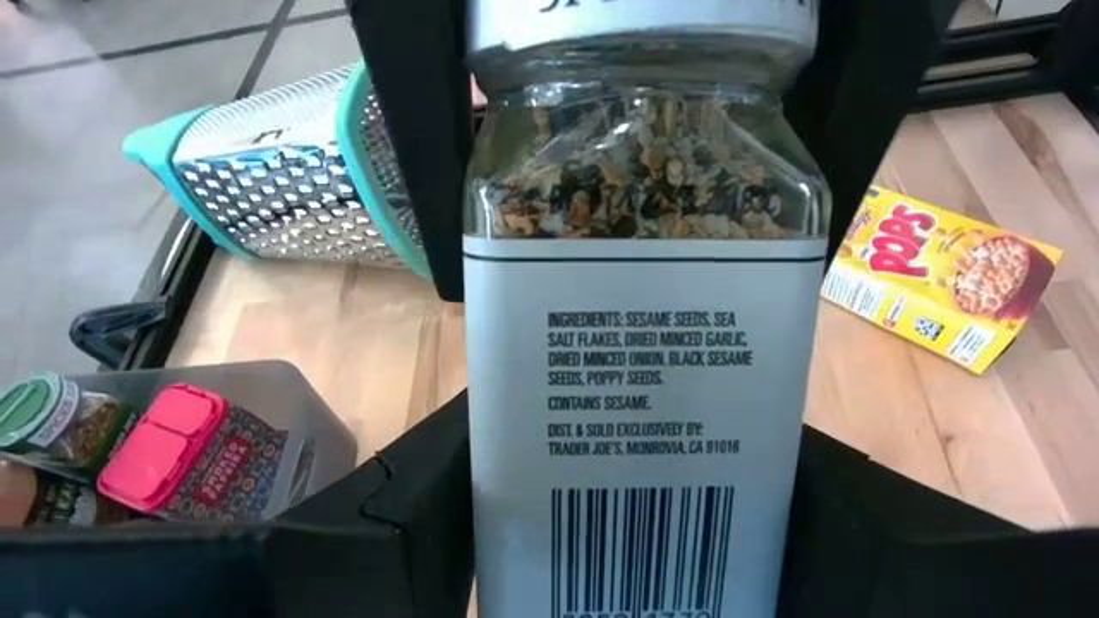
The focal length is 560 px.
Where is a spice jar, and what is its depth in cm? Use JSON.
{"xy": [66, 423], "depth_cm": 29.4}
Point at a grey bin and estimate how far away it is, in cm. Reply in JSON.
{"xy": [265, 385], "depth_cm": 32.0}
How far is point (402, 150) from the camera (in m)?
0.068
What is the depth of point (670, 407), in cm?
6.5
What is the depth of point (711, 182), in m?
0.060
